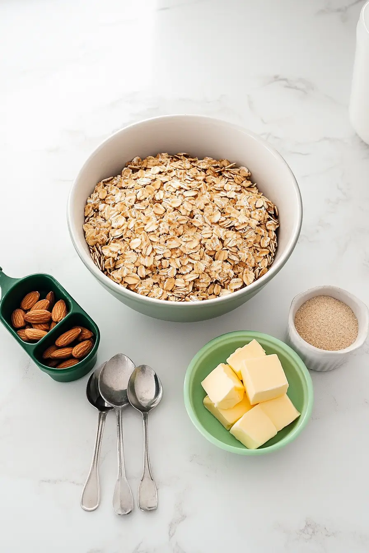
How far apart are the spoon bowl @ column 116, row 380 and the metal spoon @ column 119, row 402 in real space, point to point?
2 cm

how far behind the metal spoon @ column 119, row 402, depth-wise, is the surface at column 197, row 2?
32 cm

Compare the depth of the butter cube @ column 254, row 428 and the large white bowl @ column 200, row 146. Which is farther?
the large white bowl

What's the distance between the surface at column 197, row 2 and the large white bowl @ column 200, row 146?
34 cm

From the surface at column 108, row 184, how far is the butter cube @ column 254, row 428?
32 cm

From the camera, how far is the spoon bowl @ column 116, row 380?
83 cm

Find the real distance, not the image one, between the bowl of oats @ column 183, row 216 and the green bowl @ column 220, row 355.
15 cm

How far is the surface at column 52, row 205 away from the surface at column 140, row 48?
29 cm

